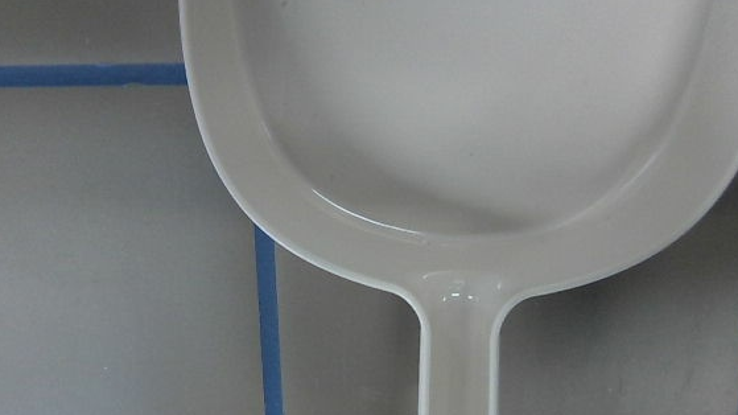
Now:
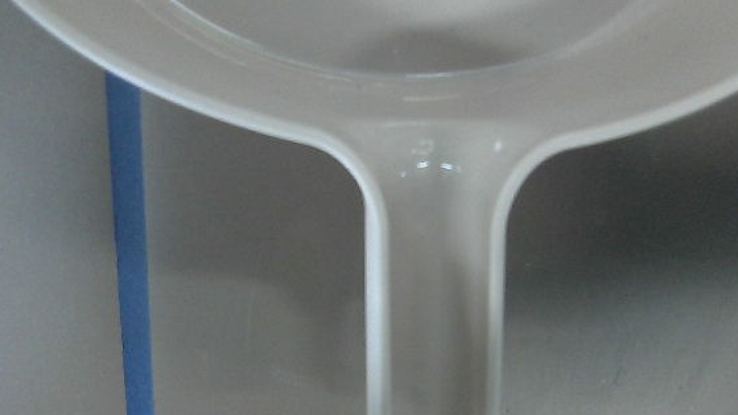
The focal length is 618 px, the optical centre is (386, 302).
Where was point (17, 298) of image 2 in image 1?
[199, 345]
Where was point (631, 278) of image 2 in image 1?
[618, 309]
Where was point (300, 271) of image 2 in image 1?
[377, 317]
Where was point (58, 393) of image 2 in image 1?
[222, 410]
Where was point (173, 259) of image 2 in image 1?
[295, 314]
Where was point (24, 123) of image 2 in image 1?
[206, 235]
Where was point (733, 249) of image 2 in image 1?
[694, 282]
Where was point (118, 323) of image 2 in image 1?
[260, 359]
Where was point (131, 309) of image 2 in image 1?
[269, 350]
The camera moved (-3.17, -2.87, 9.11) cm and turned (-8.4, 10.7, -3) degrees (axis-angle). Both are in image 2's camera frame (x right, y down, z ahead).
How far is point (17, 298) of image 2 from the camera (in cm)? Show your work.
Same point in image 1: (199, 345)
Lens distortion: small
Without the rotation = (199, 345) rotated by (8.4, -10.7, 3) degrees = (63, 240)
Parallax in y = 240 - 298 = -58 px
Pixels from centre = 240 - 302 = -62 px
Depth = (focal length * move down - pixels from centre * move ahead) / parallax = (618 * (-2.87) - (-62) * 9.11) / (-58) = (-1773.66 - (-564.82)) / (-58) = -1208.84 / (-58) = 20.8 cm
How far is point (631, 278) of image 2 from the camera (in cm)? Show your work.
Same point in image 1: (618, 309)
Lens distortion: small
Without the rotation = (618, 309) rotated by (8.4, -10.7, 3) degrees = (496, 228)
Parallax in x = 496 - 631 = -135 px
Pixels from centre = 496 - 386 = 110 px
Depth = (focal length * move right - pixels from centre * move ahead) / parallax = (618 * (-3.17) - 110 * 9.11) / (-135) = (-1959.06 - 1002.1) / (-135) = -2961.16 / (-135) = 21.9 cm
